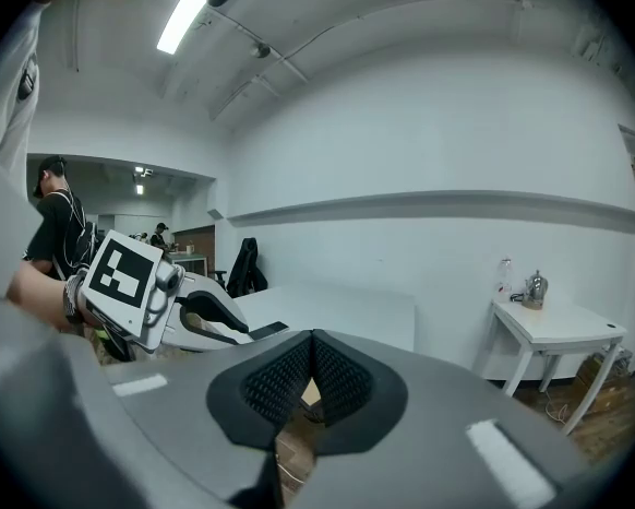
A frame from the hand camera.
- the point at (423, 148) z distance from camera: 0.87 m
- the point at (249, 285) z distance from camera: 1.89 m
- the point at (249, 142) z distance from camera: 1.99 m
- the point at (307, 303) z distance from camera: 0.96 m
- the point at (343, 279) z distance from camera: 1.43 m
- the point at (299, 158) z distance from camera: 1.47 m
- the point at (383, 287) camera range: 1.23 m
